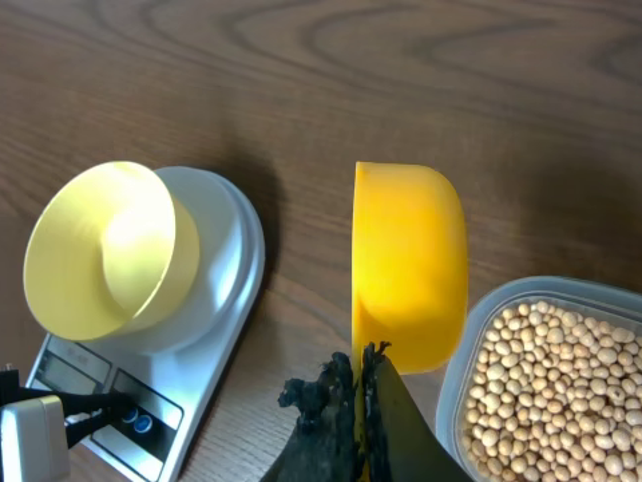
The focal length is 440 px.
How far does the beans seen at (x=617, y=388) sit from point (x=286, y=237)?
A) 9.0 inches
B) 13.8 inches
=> A
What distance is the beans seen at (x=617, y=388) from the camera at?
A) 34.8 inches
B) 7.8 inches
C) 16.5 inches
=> B
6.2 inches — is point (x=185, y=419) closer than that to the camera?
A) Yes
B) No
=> B
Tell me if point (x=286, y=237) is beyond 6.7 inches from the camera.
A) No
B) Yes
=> B
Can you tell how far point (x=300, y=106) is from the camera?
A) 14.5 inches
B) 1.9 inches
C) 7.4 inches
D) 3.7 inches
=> A
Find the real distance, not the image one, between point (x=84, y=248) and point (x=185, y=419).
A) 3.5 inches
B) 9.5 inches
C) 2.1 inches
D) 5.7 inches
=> D
